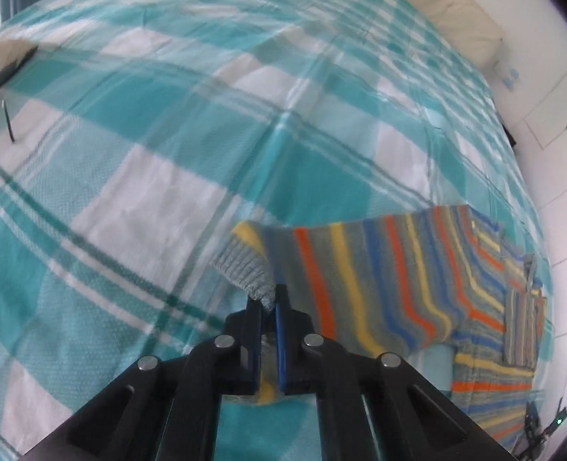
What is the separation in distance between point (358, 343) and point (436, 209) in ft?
0.53

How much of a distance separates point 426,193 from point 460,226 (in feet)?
0.22

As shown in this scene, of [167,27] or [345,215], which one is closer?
[345,215]

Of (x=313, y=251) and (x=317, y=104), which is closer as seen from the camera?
(x=313, y=251)

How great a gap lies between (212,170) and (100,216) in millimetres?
78

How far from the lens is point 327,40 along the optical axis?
0.33 meters

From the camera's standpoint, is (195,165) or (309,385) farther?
(195,165)

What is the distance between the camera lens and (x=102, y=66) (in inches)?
6.28

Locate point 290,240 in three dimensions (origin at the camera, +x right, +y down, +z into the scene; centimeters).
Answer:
(0.4, 0.6, 15.4)

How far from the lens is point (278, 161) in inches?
6.84

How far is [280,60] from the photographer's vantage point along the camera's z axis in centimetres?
23.9

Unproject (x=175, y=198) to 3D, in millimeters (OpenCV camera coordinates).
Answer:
(-65, -19, 139)

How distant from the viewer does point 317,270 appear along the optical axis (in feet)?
0.50

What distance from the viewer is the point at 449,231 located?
220mm

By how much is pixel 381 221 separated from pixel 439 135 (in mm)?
224

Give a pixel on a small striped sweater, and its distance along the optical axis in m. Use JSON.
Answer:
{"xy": [409, 283], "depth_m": 0.178}

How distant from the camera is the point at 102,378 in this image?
0.09 metres

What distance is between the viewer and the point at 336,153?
0.20 m
